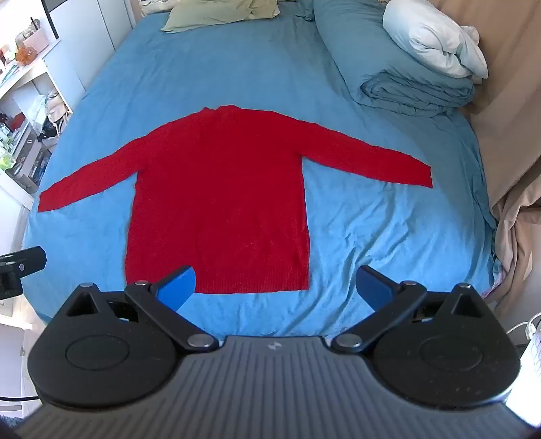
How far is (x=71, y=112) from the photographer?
2.951 feet

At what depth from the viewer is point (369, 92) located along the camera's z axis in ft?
2.34

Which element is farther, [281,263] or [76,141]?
[76,141]

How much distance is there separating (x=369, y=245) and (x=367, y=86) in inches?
20.29

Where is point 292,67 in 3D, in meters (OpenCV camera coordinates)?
(0.070, -0.574, 0.872)

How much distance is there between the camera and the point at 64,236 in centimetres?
53.3

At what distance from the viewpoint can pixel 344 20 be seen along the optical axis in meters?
0.81

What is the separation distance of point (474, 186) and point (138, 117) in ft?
3.93

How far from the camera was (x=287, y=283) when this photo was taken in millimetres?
518

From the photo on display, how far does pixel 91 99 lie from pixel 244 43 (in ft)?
2.41

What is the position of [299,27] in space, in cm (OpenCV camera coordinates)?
(13.2, -98.0, 105.8)

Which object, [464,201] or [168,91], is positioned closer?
[464,201]

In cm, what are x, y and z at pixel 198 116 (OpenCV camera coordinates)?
(-24.1, -30.8, 73.3)

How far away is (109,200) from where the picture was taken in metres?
0.59

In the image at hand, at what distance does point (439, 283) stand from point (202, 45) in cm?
132.6

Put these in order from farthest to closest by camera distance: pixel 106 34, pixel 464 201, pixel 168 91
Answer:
pixel 106 34
pixel 168 91
pixel 464 201

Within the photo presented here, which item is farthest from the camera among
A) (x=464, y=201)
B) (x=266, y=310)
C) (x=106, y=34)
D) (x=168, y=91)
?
(x=106, y=34)

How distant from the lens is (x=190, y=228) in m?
0.57

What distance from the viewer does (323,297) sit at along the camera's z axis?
506 mm

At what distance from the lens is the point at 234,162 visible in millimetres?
650

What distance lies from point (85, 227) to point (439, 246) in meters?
0.96

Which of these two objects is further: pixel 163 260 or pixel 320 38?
pixel 320 38

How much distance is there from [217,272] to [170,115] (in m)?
0.55
